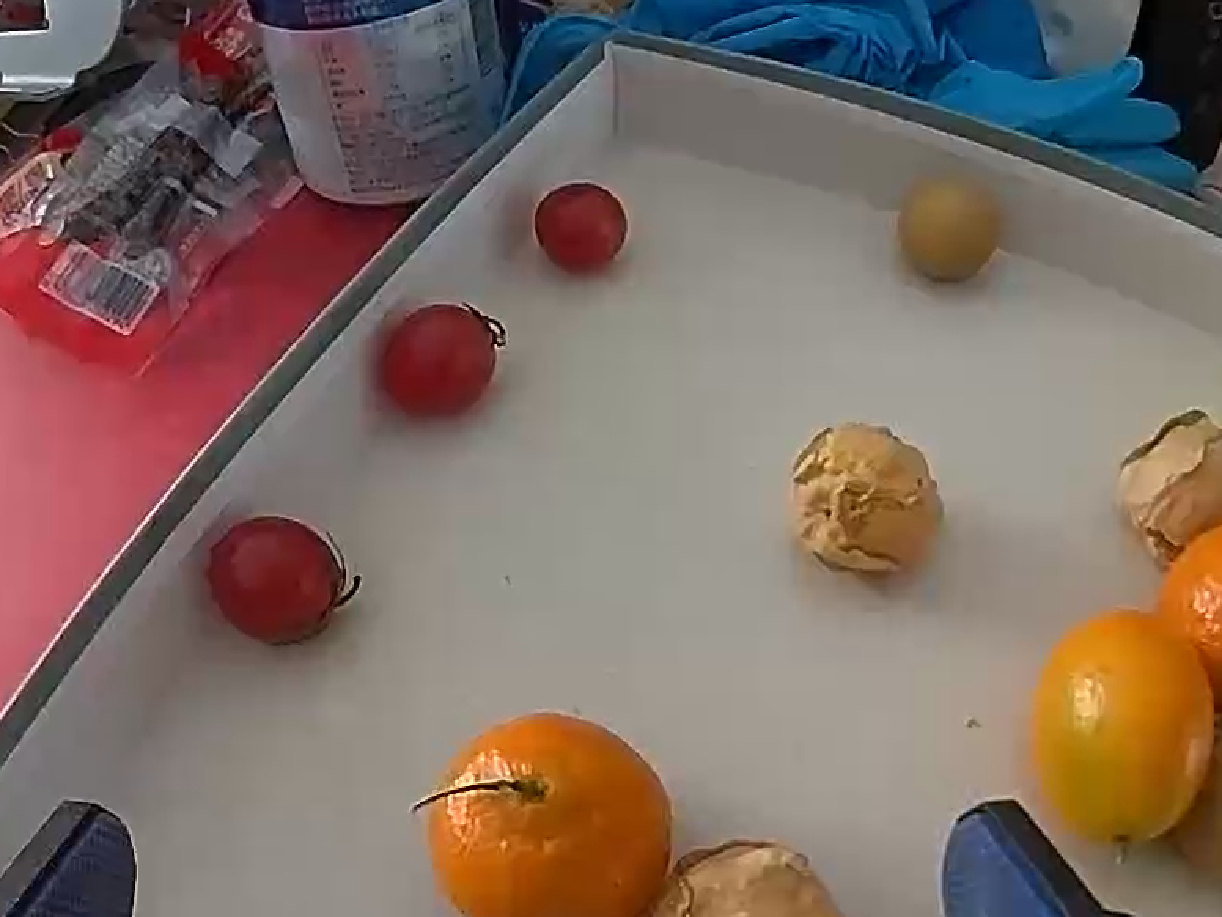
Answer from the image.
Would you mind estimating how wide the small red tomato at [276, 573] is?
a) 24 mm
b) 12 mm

a

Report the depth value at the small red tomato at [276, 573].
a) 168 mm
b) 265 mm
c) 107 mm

a

